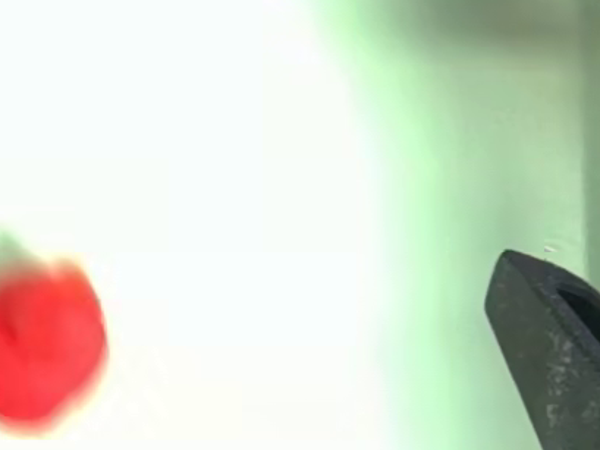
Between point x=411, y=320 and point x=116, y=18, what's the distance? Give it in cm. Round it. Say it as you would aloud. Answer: fifteen centimetres
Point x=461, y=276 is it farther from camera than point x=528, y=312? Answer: yes
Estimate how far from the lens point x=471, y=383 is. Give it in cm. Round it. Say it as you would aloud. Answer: thirty-eight centimetres
